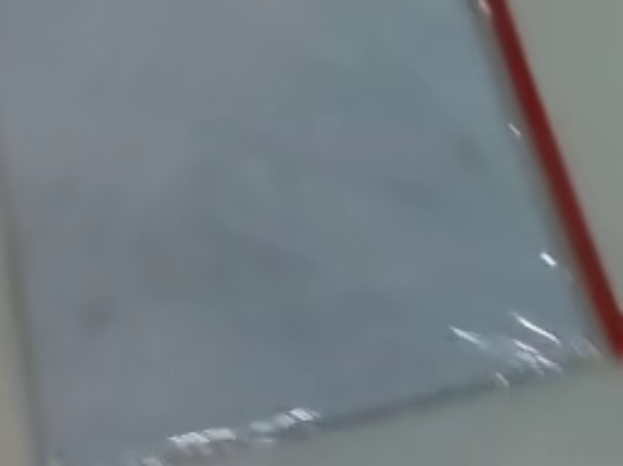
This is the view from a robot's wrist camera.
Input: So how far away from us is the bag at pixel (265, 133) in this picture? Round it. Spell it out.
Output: sixty-six centimetres
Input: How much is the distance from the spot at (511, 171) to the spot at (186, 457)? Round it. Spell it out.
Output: nineteen centimetres
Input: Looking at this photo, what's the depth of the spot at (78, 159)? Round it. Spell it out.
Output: sixty-five centimetres
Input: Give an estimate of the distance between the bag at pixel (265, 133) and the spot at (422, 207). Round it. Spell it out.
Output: eight centimetres
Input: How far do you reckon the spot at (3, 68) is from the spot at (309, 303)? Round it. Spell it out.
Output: nineteen centimetres
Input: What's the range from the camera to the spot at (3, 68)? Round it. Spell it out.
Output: sixty-eight centimetres
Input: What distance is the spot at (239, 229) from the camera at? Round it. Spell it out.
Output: sixty-three centimetres
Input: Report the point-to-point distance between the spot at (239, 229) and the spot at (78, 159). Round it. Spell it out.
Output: eight centimetres
